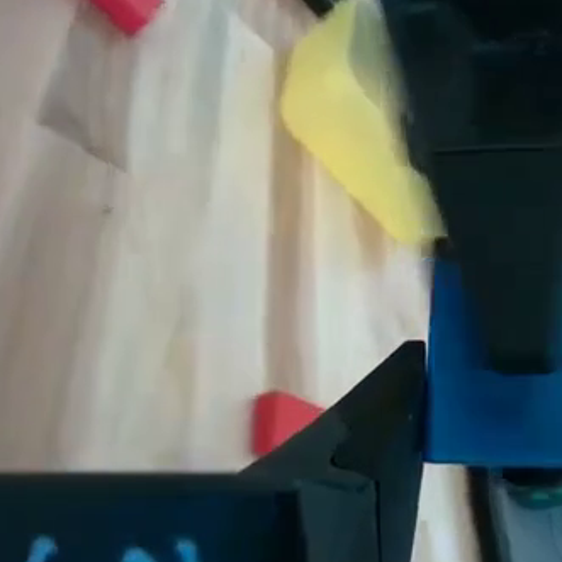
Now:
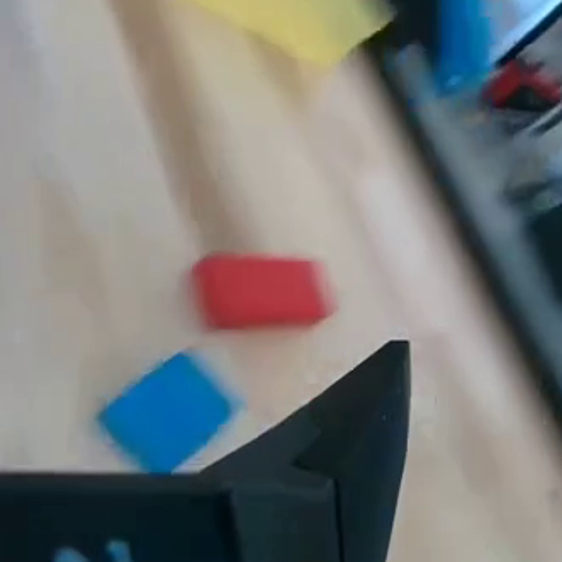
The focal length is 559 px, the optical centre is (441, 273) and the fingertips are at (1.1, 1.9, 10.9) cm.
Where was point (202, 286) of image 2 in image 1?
[259, 415]
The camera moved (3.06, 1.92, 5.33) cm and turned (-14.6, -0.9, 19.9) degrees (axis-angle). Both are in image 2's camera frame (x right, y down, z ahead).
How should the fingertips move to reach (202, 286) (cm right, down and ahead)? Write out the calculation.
Match in image 1: (259, 415)
Lens distortion: small
Without the rotation = (259, 415) rotated by (14.6, 0.9, -19.9) degrees = (309, 321)
Disparity in x = 309 - 202 = 107 px
Pixels from centre = 309 - 441 = -132 px
Depth = (focal length × move right - pixels from centre × move ahead) / disparity = (559 × 3.06 - (-132) × 5.33) / 107 = (1710.54 - (-703.56)) / 107 = 2414.1 / 107 = 22.6 cm
Right of the camera = (x - centre x) × depth / focal length = (202 - 441) × 22.6 / 559 = -9.7 cm
Down from the camera = (y - centre y) × depth / focal length = (286 - 273) × 22.6 / 559 = 0.5 cm
From the fingertips = (right, down, depth) - fingertips = (-9.7, 0.5, 22.6) - (1.1, 1.9, 10.9) = (-10.8, -1.4, 11.7) cm
Would the fingertips close on that exact spot? no
